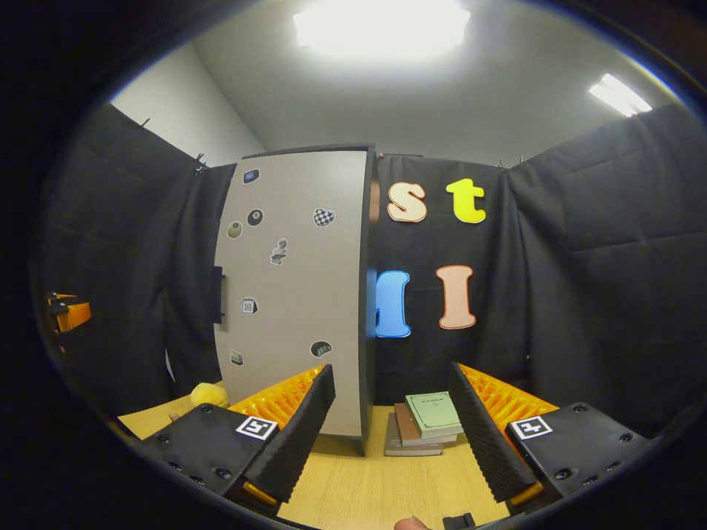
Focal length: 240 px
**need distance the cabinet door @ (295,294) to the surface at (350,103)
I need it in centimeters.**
215.4

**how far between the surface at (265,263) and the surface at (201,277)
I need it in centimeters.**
77.4

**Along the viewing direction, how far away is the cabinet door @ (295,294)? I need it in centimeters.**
39.6

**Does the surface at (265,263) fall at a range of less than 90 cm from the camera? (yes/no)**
yes

